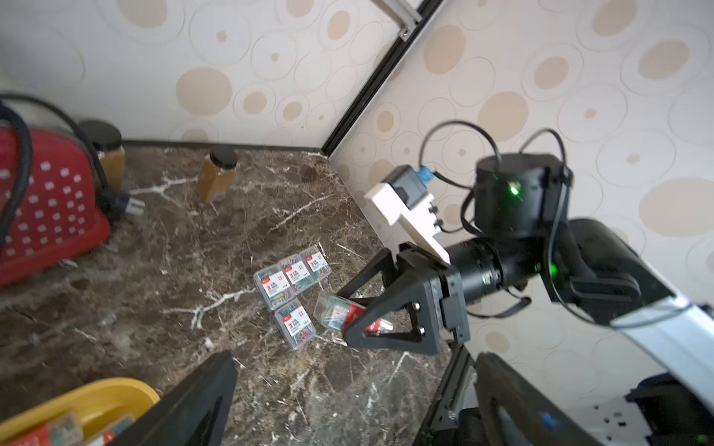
Prompt: Operator here: in the gripper camera, should I jog up or down to aim at the yellow tray at [105, 400]?
Response: down

Prompt: Tell me the sideways offset of the yellow tray at [105, 400] relative to the end effector. Give it in inches. Just the number. Use signs: + is right.
Response: -10.1

Prompt: What forward advance puts the fingertips level with the yellow tray at [105, 400], in inches? Just the number.
Response: 3.5

